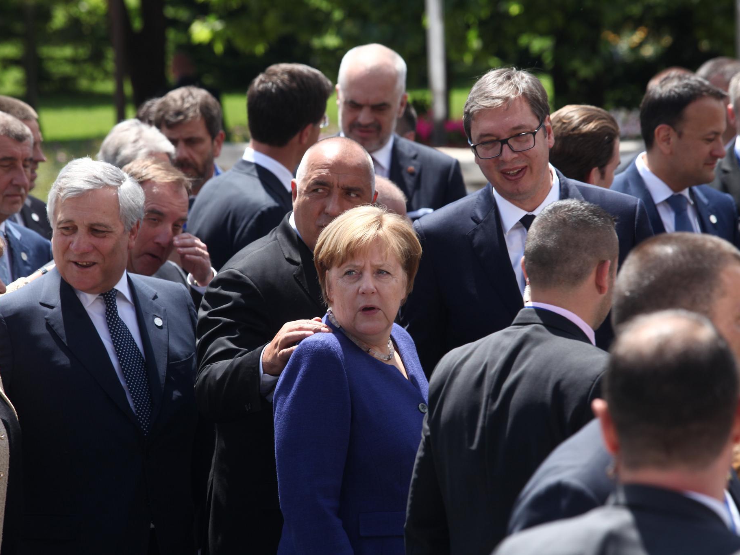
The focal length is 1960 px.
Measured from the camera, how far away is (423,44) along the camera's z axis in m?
27.0

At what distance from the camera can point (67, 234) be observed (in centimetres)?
808

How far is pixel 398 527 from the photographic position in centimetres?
625

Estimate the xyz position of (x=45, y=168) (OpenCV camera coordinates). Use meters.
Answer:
(-5.56, -1.88, 33.72)

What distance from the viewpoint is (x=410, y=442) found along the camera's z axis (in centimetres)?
635

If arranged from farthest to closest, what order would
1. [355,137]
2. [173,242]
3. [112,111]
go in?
[112,111]
[355,137]
[173,242]

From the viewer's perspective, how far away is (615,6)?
1009 inches

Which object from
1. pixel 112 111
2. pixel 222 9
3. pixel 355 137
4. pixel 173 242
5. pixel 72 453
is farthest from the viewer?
pixel 112 111

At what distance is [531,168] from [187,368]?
167 cm

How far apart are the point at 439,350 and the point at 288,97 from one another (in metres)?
3.20

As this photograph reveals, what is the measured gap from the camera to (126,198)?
834 cm

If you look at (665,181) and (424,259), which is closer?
(424,259)

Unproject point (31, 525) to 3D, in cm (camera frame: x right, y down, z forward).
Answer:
(-129, 94, 748)

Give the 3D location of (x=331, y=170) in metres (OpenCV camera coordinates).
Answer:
(-0.16, -0.44, 8.02)

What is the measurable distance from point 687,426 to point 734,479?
1.19 meters

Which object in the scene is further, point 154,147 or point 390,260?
point 154,147

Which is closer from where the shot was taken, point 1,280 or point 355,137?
point 1,280

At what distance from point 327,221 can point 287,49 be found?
5574 cm

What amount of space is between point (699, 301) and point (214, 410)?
2.84 m

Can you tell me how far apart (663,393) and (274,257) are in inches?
173

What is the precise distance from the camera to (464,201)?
8.36 m

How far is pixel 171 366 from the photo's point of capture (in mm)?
8185

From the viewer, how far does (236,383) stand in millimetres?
6960
